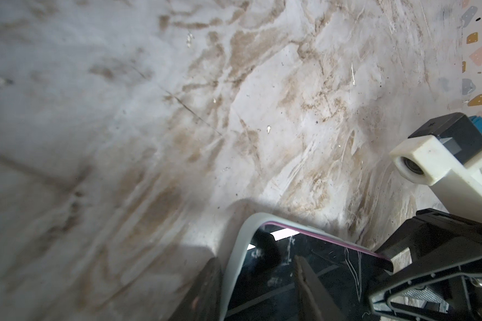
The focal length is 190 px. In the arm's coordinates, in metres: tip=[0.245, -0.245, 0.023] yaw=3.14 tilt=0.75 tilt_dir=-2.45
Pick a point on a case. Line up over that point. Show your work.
Case: at (241, 242)
Spot straight below the gripper: (252, 267)
Error right in the image ≈ -0.005 m
Error up in the image ≈ 0.013 m
Image right, in the arm's axes = (cos(yaw), sin(yaw)) = (cos(3.14), sin(3.14)) = (-1.000, 0.002)
Image up, in the arm's axes = (-sin(yaw), cos(yaw)) = (-0.002, -1.000)
Move = error right · image right + error up · image up = -0.005 · (-1.000, 0.002) + 0.013 · (-0.002, -1.000) = (0.005, -0.013) m
New position = tip + move = (0.245, -0.245) + (0.005, -0.013) = (0.250, -0.258) m
Distance to move = √(0.005² + (-0.013)²) = 0.014 m
Lined up to begin with (within 0.02 m)? 0.014 < 0.02, so yes
